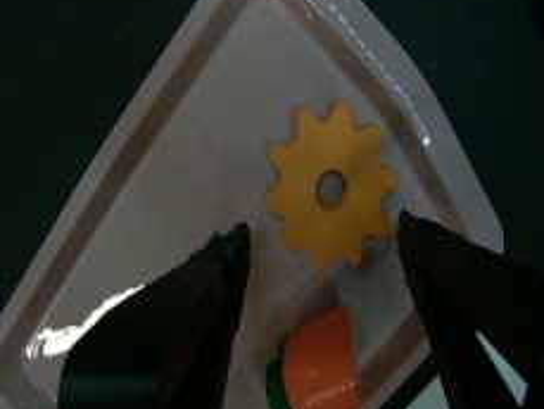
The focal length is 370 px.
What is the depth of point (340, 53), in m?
0.146
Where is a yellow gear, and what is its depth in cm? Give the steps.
Position in the image: (336, 222)
Opposite edges: (266, 198), (392, 174)
Size in the image = √((392 - 266)² + (198 - 174)²) = 128 px
Physical size ≈ 5.3 cm
Distance = focal length · physical size / size in the image = 370 · 5.3 / 128 = 15.3 cm
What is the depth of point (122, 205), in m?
0.161
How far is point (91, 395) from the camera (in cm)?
7.0
